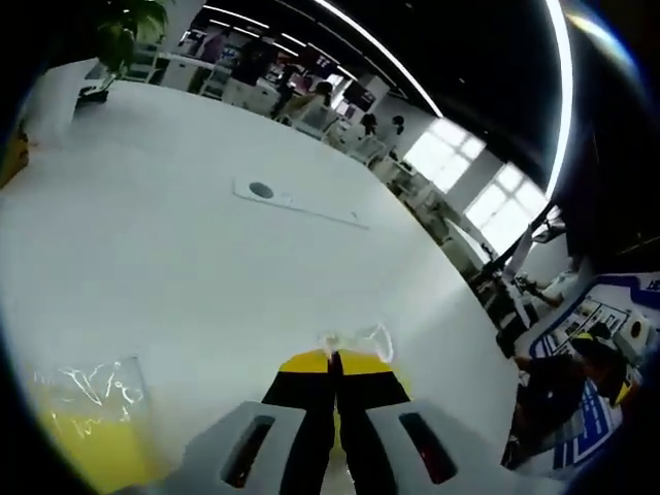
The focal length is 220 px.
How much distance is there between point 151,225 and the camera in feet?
0.513

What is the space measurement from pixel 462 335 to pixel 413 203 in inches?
183.65

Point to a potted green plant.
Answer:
[119,41]

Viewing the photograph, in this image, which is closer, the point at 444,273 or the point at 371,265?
the point at 371,265

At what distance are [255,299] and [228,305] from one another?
2.7 centimetres

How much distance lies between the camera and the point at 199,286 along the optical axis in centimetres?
15.6

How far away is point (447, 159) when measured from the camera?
4.477 meters

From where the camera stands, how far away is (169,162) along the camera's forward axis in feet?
0.752

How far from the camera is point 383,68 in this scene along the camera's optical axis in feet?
13.888

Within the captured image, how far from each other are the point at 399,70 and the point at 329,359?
5.901 metres

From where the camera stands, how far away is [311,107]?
2064mm

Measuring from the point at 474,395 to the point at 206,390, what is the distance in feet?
1.266

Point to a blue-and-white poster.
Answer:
(595, 417)

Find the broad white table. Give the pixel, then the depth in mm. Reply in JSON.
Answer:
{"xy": [186, 257], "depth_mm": 164}

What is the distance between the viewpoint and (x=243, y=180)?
310 mm

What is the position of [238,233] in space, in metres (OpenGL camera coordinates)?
(-0.106, 0.015, -0.227)

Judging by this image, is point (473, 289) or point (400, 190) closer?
point (473, 289)

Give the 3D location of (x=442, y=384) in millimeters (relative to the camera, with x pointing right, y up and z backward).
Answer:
(151, -190, -233)

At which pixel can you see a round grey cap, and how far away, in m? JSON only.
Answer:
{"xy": [261, 190], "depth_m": 0.321}

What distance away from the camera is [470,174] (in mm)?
4085

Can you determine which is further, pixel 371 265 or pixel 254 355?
pixel 371 265
